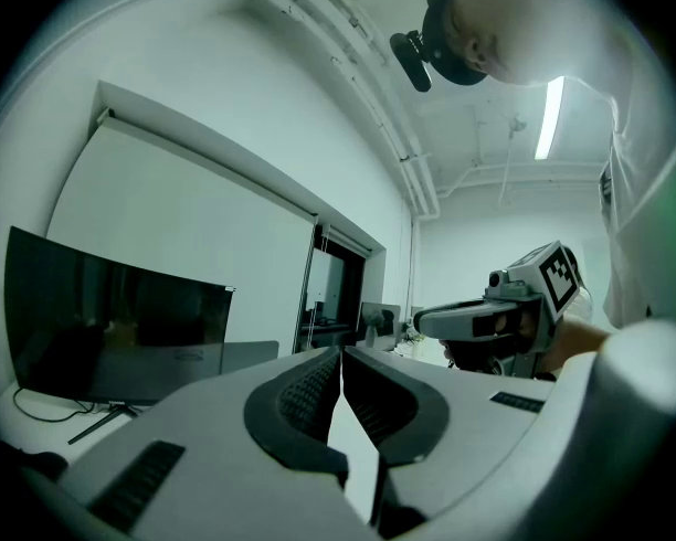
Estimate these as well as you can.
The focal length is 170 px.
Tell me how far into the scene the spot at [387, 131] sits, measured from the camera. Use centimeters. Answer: 133.6 centimeters.
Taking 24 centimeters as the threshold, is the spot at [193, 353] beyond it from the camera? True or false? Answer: True.
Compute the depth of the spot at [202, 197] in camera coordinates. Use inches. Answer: 23.1 inches.
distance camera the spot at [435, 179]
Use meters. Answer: 2.605 meters.
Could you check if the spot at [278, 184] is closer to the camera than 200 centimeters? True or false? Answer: True.
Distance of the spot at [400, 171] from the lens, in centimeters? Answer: 197.2 centimeters.
